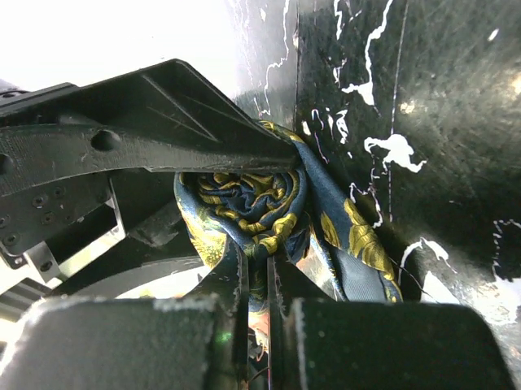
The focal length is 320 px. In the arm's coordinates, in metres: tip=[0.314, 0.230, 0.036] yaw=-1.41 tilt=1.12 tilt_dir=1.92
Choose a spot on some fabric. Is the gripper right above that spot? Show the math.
Fabric: at (270, 213)
Going straight down, the gripper lands at: (305, 218)
Gap right in the image ≈ -0.002 m
Gap up in the image ≈ 0.019 m
Image right, in the arm's axes = (cos(yaw), sin(yaw)) = (cos(-1.41), sin(-1.41)) = (0.160, -0.987)
Image up, in the arm's axes = (-sin(yaw), cos(yaw)) = (0.987, 0.160)
Move = gap right × image right + gap up × image up = -0.002 × (0.160, -0.987) + 0.019 × (0.987, 0.160) = (0.018, 0.005) m
New position = tip + move = (0.314, 0.230) + (0.018, 0.005) = (0.332, 0.235) m
Distance to move = √(0.018² + 0.005²) = 0.019 m
Lined up (within 0.02 m)? 0.019 < 0.02, so yes
